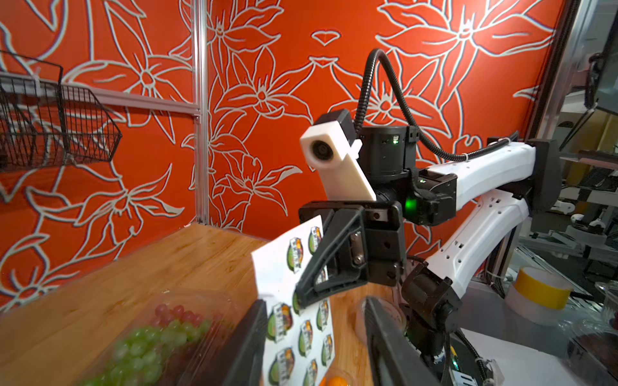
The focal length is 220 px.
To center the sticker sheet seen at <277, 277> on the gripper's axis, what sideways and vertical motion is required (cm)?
2.2 centimeters left, then 2.1 centimeters down

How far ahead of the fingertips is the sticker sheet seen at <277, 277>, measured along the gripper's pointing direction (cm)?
3.5 centimeters

